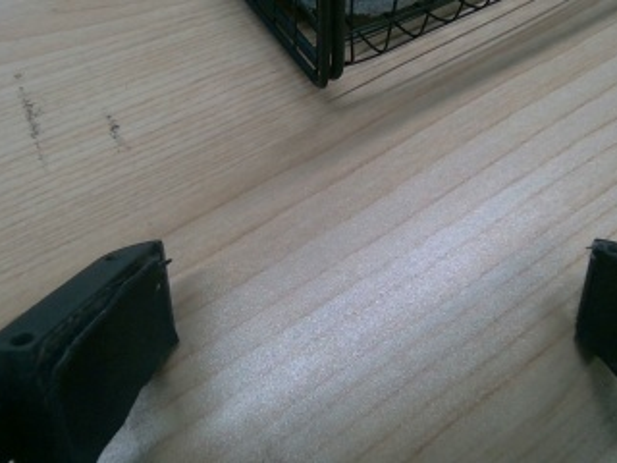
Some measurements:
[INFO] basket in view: Yep.
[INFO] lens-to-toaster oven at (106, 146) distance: Not in view.
